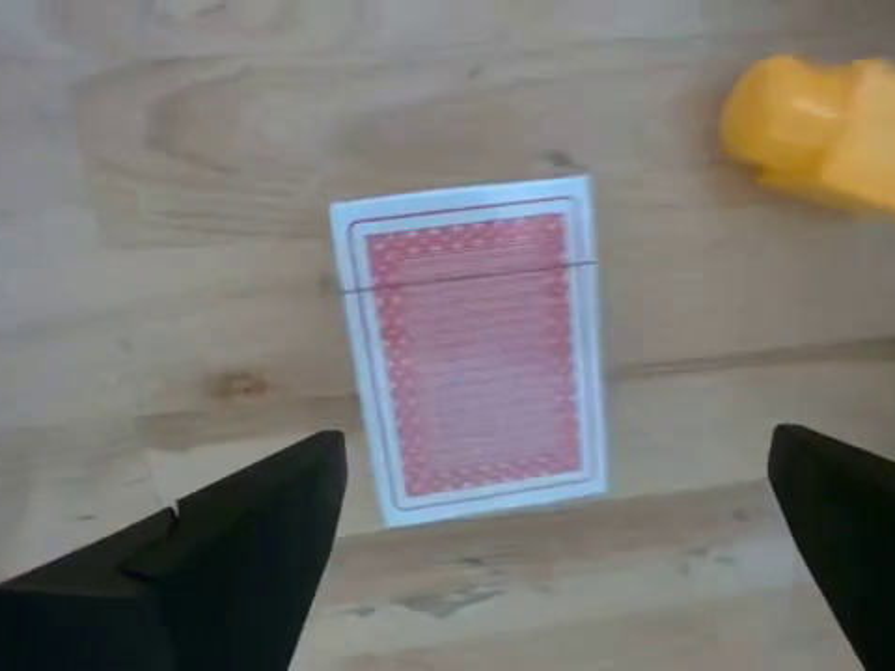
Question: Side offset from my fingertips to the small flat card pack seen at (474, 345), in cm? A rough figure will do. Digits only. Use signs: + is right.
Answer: -2

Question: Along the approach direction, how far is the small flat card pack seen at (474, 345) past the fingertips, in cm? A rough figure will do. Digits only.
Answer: 8

